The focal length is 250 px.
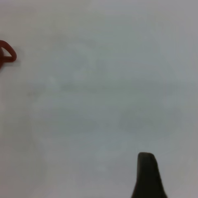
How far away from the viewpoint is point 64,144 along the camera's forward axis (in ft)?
1.652

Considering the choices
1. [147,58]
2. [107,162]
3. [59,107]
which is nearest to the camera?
[107,162]

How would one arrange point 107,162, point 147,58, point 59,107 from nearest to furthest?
point 107,162, point 59,107, point 147,58

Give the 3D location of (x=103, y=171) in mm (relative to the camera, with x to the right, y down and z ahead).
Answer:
(9, 138, 475)

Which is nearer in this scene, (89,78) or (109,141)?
(109,141)

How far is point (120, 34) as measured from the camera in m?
0.651

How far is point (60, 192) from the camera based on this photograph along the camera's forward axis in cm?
45.7

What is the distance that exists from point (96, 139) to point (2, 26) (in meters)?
0.403

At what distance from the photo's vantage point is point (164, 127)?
20.43 inches

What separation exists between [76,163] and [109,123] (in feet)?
0.353

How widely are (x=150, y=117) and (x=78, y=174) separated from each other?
7.40 inches

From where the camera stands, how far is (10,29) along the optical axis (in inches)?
26.17

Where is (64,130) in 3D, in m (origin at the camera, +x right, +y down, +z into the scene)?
(-0.070, 0.065, 0.518)

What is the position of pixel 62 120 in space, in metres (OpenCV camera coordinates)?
(-0.076, 0.046, 0.530)

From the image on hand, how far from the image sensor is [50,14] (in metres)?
0.693

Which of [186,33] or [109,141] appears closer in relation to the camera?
[109,141]

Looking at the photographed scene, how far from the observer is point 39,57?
61.7cm

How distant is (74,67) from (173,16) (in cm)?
30.9

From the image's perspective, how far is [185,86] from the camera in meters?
0.568

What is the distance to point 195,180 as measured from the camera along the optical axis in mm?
465

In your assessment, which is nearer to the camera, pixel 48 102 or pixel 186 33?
pixel 48 102

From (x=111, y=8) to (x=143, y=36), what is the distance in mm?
133

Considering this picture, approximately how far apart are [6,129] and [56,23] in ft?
1.027
